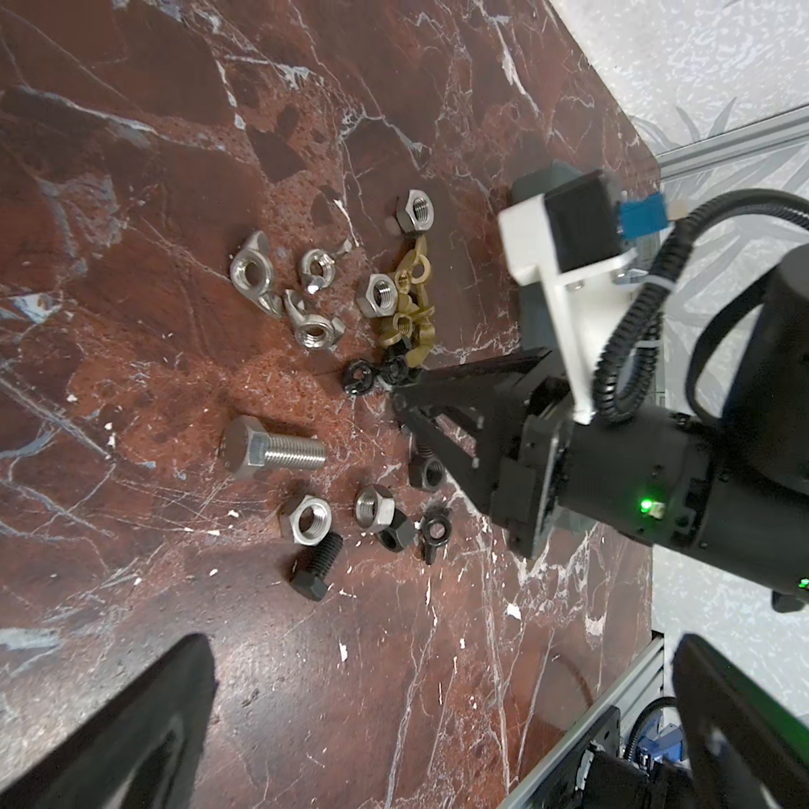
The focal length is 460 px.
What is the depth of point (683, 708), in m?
0.091
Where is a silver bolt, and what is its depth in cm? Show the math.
Location: (255, 450)
Endpoints: (221, 450), (309, 438)
Span in pixels = sqrt((309 - 221)^2 + (450 - 438)^2) = 89 px
Actual span: about 4.1 cm
Distance from the camera = focal length * actual span / span in pixels = 460 * 4.1 / 89 = 21.2 cm
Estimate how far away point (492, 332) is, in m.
0.383
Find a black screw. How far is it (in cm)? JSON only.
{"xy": [309, 580], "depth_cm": 23.5}
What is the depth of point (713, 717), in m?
0.081
